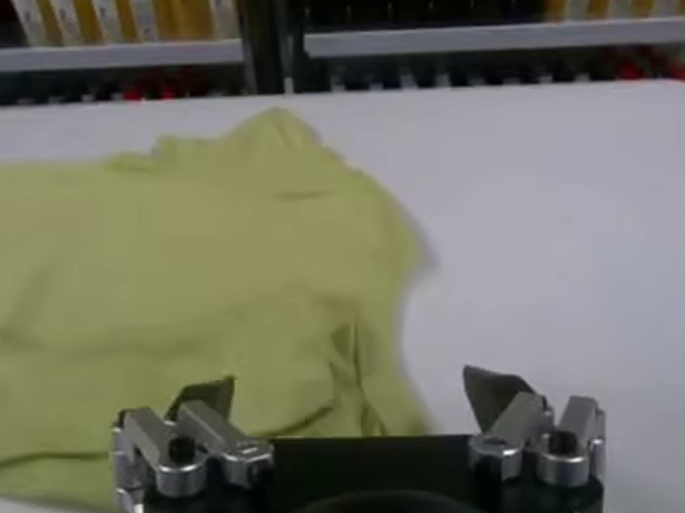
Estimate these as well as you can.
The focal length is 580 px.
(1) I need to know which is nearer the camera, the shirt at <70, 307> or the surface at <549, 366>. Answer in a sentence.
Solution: Out of the shirt at <70, 307> and the surface at <549, 366>, closest to the camera is the surface at <549, 366>.
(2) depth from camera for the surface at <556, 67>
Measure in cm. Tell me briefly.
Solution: The surface at <556, 67> sits 127.9 centimeters from the camera.
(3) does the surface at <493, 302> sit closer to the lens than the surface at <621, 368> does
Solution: No
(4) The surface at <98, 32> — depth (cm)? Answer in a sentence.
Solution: The distance between the lens and the surface at <98, 32> is 109.7 centimeters.
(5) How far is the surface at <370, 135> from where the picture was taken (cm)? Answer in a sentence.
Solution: Looking through the camera, the surface at <370, 135> is about 52.0 centimeters away.
